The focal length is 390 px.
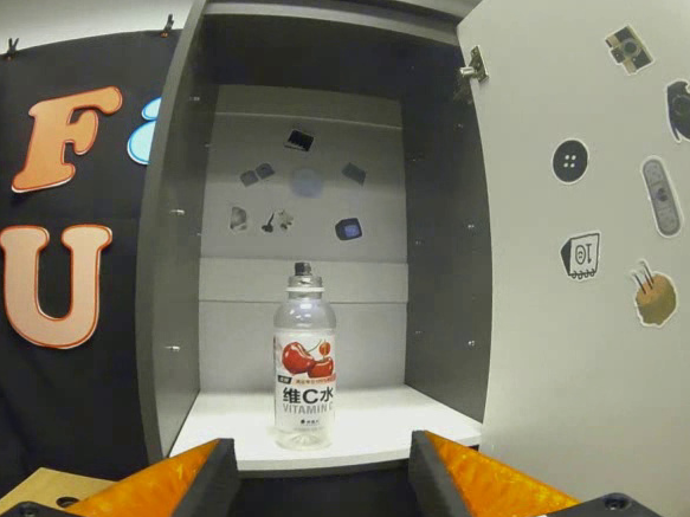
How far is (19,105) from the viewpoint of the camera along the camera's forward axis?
65.2cm

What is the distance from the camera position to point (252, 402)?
510 mm

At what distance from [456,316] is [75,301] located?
0.754 metres

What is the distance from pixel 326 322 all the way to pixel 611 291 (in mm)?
268

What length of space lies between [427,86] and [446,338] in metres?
0.477

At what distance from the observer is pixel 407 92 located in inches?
26.46

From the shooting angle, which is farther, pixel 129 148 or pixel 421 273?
pixel 129 148

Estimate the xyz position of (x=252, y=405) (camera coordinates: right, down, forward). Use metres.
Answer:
(-0.131, 0.241, 0.498)

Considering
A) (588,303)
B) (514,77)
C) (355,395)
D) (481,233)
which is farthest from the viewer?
(355,395)

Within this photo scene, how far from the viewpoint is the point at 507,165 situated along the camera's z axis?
38.2cm

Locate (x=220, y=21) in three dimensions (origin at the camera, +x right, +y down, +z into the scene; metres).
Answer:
(-0.156, -0.358, 0.388)

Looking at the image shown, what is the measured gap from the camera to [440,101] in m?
0.547

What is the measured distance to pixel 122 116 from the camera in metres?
0.745

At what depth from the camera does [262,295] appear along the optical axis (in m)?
0.617

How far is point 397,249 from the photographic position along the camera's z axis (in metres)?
0.697

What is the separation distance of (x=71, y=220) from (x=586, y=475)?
38.86 inches

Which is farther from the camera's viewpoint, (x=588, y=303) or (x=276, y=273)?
(x=276, y=273)

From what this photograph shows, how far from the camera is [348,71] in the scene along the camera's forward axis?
1.915ft

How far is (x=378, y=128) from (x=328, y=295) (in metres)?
0.388

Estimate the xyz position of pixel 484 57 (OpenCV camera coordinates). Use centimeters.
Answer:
(18.3, -29.2, 39.8)

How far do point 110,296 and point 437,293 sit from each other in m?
0.649

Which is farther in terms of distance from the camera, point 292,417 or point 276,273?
point 276,273

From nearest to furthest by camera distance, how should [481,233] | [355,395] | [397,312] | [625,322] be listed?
[625,322] → [481,233] → [355,395] → [397,312]
